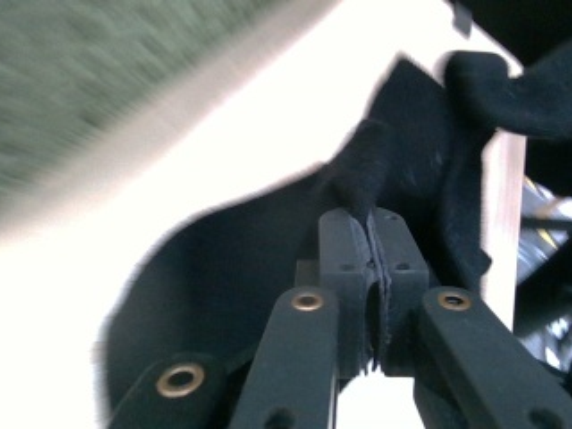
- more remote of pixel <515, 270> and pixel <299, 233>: pixel <515, 270>
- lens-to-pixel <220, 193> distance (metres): 0.15
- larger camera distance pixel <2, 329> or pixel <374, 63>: pixel <374, 63>
